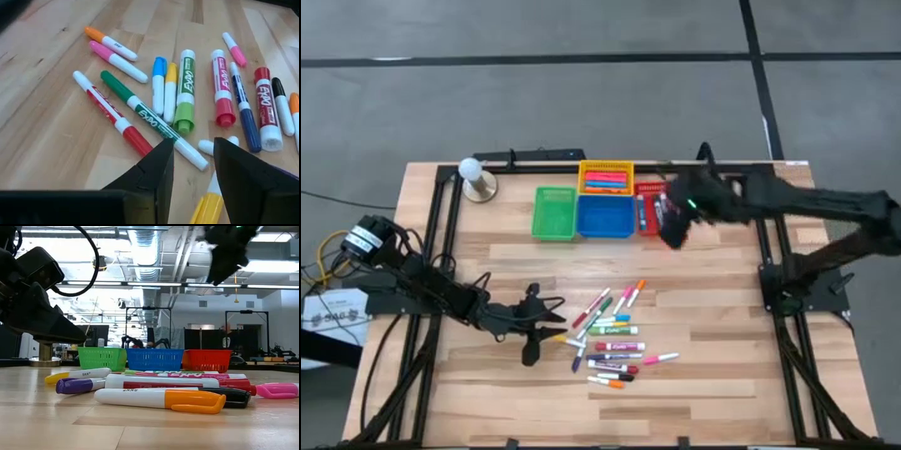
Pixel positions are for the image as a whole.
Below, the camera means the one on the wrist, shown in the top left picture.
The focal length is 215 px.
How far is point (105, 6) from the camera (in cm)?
35.0
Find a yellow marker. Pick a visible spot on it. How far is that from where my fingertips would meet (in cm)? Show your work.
Where the fingertips would meet: at (196, 148), depth: about 11.0 cm
Yellow marker: at (204, 211), depth: about 13.2 cm
Ahead = object depth - fingertip depth = 13.2 - 11.0 = 2.2 cm
Right of the fingertips: about 0.8 cm
Down from the fingertips: about 4.3 cm
Straight-line distance = sqrt(ahead^2 + right^2 + down^2) = sqrt(2.2^2 + 0.8^2 + 4.3^2) = 4.9 cm
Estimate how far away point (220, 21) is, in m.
0.387
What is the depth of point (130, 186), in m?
0.060
